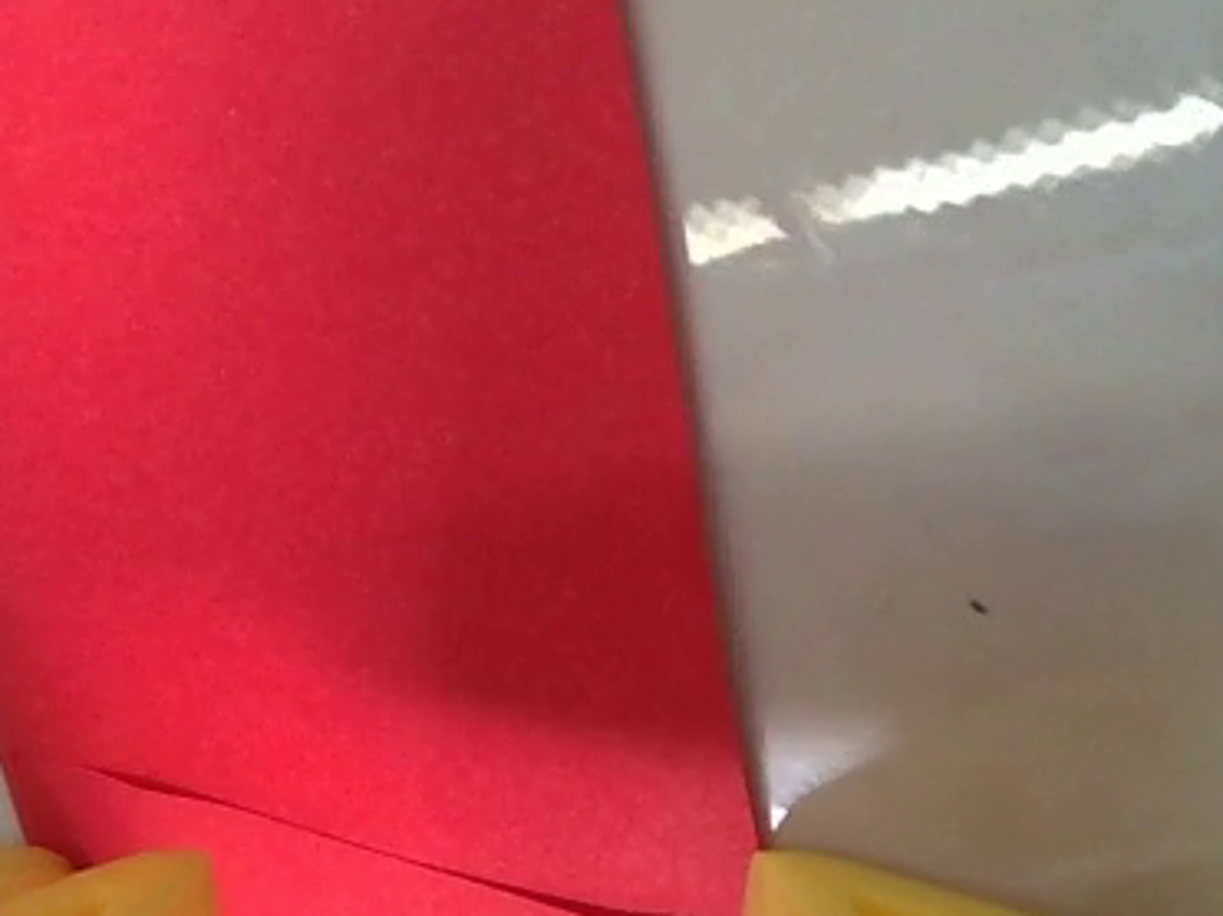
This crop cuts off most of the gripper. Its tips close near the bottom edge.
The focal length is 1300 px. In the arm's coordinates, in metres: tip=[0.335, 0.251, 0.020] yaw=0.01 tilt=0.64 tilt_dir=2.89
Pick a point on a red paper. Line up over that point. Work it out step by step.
Red paper: pixel (186, 4)
Where the gripper would land: (561, 840)
Gap right in the picture ~ -0.032 m
Gap up in the picture ~ 0.062 m
Picture right, in the arm's axes = (cos(yaw), sin(yaw)) = (cos(0.01), sin(0.01)) = (1.000, 0.010)
Picture up, in the arm's axes = (-sin(yaw), cos(yaw)) = (-0.010, 1.000)
Move = gap right * picture right + gap up * picture up = -0.032 * (1.000, 0.010) + 0.062 * (-0.010, 1.000) = (-0.033, 0.062) m
Goal = tip + move = (0.335, 0.251) + (-0.033, 0.062) = (0.302, 0.313) m
Length of the move = sqrt((-0.033)**2 + 0.062**2) = 0.070 m
Lined up before moving (within 0.02 m)? 0.070 >= 0.02, so no
